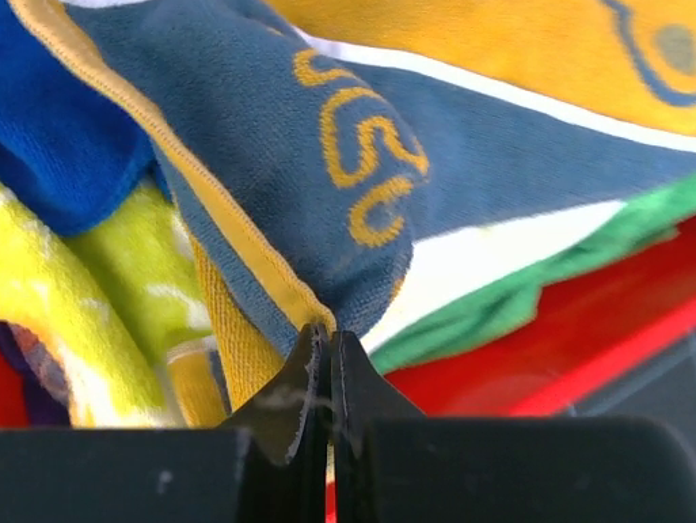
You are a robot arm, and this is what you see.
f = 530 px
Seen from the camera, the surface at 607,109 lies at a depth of 228 mm.
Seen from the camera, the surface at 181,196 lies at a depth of 152 mm.
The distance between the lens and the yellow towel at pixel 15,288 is 159 mm.
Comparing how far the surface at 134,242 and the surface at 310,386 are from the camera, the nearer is the surface at 310,386.
